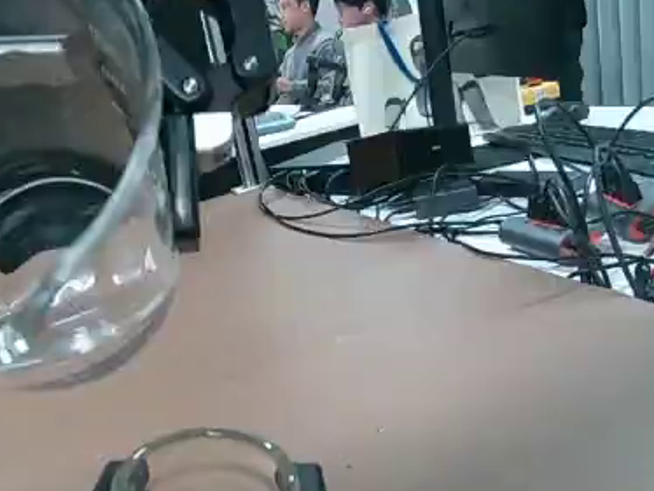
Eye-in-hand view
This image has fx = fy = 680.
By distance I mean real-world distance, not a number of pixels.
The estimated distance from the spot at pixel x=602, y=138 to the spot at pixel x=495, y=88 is 39 centimetres.
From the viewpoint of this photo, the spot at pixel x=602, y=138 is 110 centimetres away.
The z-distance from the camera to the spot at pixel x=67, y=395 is 59 centimetres.
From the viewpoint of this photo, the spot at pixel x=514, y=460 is 40 centimetres away.
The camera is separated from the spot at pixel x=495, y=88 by 145 centimetres.
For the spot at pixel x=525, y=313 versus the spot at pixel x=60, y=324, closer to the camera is the spot at pixel x=60, y=324.
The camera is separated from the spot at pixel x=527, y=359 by 52 centimetres.
